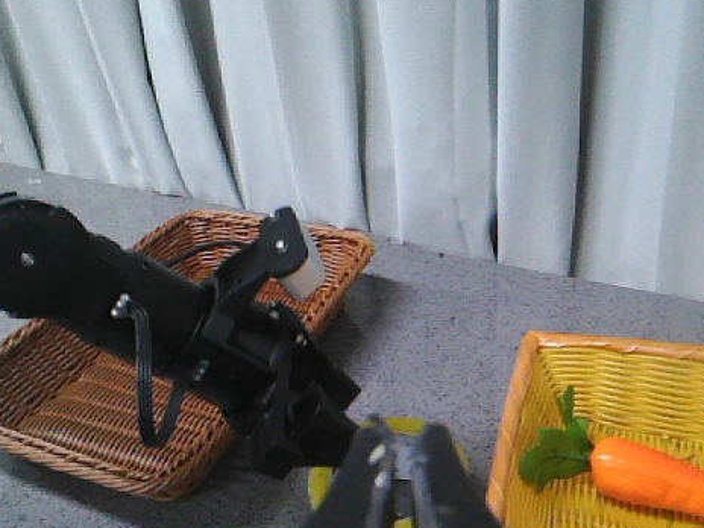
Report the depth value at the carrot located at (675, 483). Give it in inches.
18.7 inches

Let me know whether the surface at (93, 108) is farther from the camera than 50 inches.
no

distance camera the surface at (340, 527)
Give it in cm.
8.3 centimeters

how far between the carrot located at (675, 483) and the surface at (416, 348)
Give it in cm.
26.6 centimeters

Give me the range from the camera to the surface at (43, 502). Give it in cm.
57.7 centimeters

